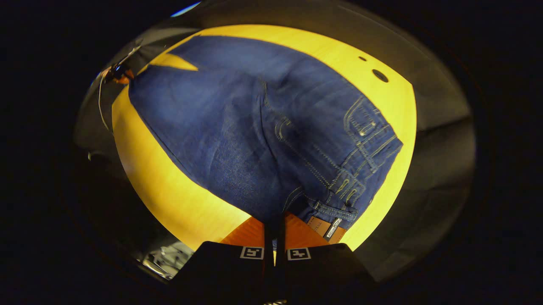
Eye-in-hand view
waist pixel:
(326, 199)
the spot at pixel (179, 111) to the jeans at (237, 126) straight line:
129 millimetres
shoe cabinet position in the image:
not in this picture
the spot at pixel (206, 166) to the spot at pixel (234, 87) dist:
139 millimetres
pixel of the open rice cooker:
not found
